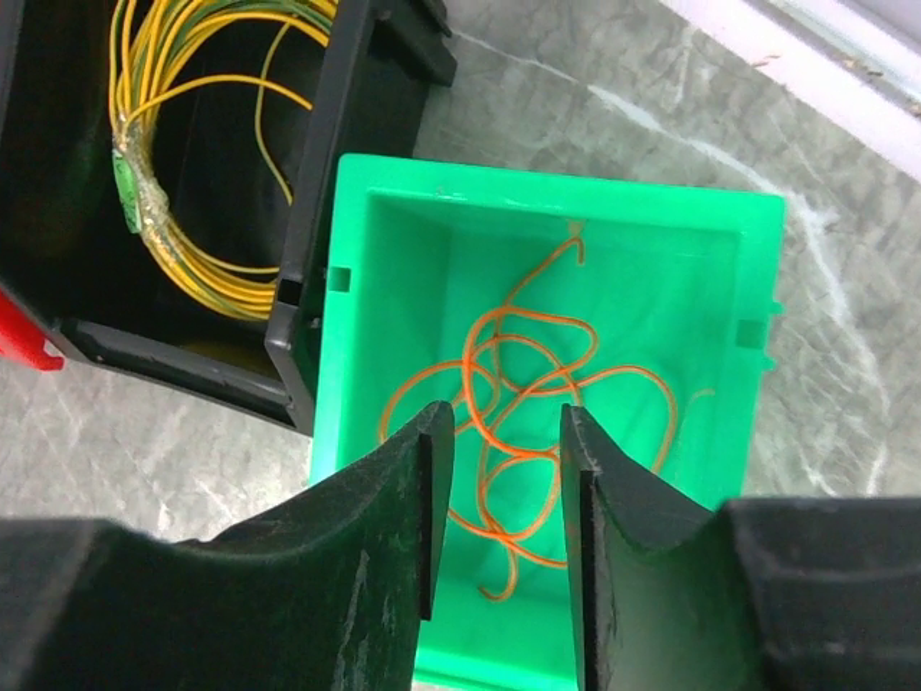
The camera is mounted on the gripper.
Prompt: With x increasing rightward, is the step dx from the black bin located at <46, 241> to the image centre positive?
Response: yes

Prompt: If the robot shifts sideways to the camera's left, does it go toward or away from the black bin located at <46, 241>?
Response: toward

